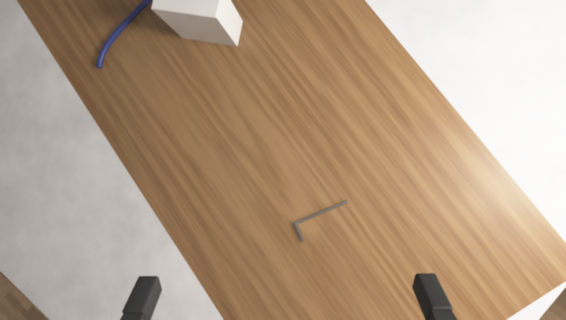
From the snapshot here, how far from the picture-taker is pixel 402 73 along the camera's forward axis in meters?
0.33

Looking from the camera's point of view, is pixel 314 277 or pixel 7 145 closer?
pixel 314 277

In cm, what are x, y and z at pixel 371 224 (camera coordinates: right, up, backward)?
(8.4, -6.1, -32.2)

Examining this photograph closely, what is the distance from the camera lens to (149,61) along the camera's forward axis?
365mm

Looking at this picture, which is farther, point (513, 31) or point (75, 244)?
point (75, 244)

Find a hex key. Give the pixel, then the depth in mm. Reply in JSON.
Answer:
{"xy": [314, 215], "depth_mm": 327}

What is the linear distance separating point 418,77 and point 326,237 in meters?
0.18

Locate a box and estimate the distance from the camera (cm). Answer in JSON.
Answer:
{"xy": [201, 19], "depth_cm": 29.9}

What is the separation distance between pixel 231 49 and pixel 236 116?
0.230ft

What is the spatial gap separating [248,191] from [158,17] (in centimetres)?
21.2

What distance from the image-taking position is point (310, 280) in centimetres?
32.8

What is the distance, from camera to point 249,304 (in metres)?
0.34

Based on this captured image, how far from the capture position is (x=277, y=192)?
337 millimetres

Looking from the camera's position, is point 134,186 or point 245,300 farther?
point 134,186

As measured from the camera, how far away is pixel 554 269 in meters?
0.30

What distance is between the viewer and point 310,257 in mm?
329

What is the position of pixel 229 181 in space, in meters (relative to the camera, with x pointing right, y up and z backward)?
(-0.054, -0.022, -0.345)

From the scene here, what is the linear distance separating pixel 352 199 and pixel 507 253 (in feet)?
0.47

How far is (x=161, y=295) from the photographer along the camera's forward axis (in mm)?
349
